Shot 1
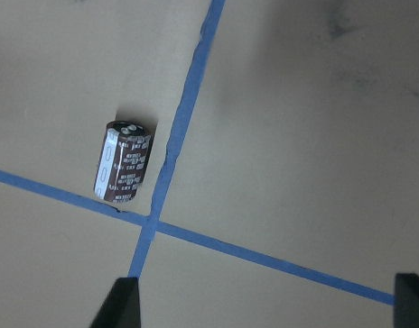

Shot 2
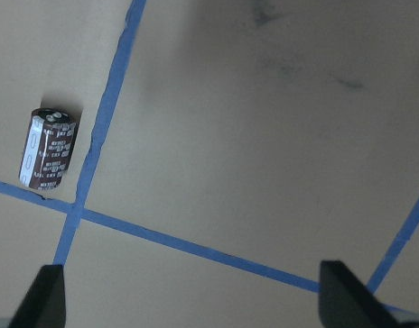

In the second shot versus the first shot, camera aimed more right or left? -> Right.
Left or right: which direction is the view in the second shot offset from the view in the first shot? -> Right.
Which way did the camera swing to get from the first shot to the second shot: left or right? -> Right.
